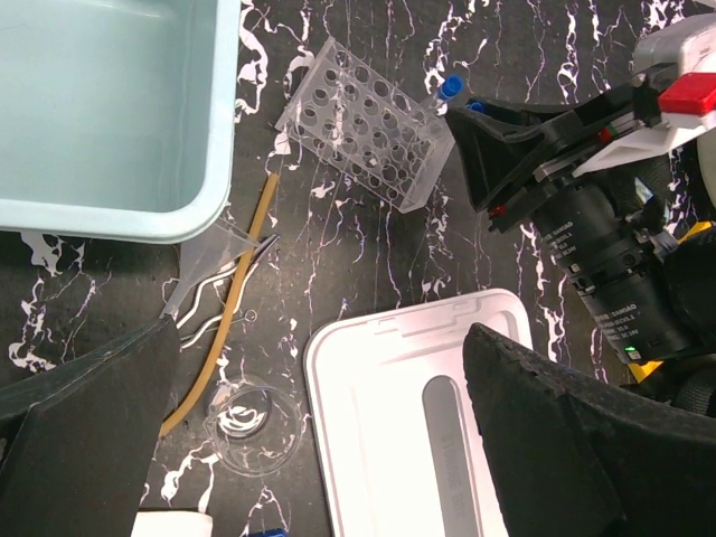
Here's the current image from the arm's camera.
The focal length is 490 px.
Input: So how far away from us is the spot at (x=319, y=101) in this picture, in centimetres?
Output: Approximately 39.9cm.
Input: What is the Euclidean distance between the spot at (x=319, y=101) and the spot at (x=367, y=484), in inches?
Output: Just about 12.4in.
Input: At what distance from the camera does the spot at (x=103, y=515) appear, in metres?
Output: Looks like 0.097m.
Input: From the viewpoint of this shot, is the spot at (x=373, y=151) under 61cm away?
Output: Yes
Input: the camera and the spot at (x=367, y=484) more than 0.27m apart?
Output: Yes
